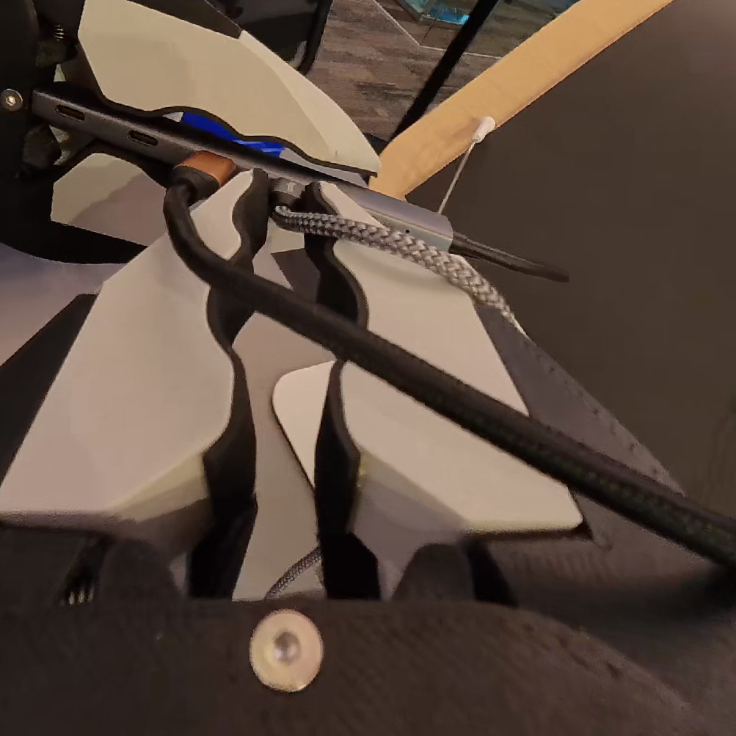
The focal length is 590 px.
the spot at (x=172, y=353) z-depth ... 8 cm
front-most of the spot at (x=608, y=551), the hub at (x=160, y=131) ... the spot at (x=608, y=551)
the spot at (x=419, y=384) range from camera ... 8 cm
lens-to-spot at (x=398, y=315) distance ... 9 cm
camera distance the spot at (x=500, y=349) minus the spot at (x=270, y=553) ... -29 cm
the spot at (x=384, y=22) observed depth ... 308 cm
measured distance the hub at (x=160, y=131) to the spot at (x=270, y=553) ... 29 cm
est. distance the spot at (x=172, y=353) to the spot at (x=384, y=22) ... 358 cm
